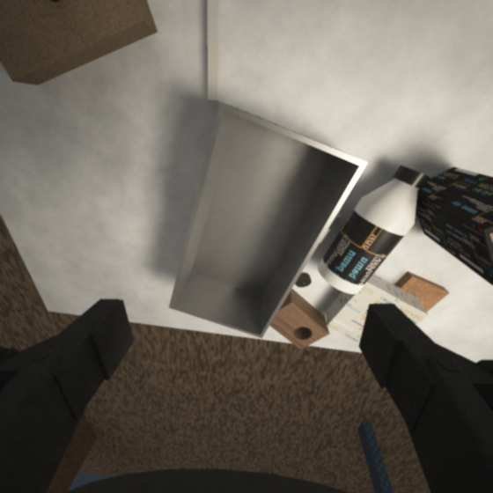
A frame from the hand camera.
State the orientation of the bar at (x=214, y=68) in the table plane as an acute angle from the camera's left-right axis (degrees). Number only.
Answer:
86
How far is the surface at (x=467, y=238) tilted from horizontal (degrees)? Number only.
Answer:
90
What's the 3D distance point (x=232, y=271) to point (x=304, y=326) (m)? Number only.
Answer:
0.14
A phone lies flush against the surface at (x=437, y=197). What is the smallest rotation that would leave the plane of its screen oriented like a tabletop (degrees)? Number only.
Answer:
90
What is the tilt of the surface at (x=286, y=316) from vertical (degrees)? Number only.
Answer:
90
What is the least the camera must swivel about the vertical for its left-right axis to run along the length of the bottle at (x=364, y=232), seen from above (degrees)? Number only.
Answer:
70
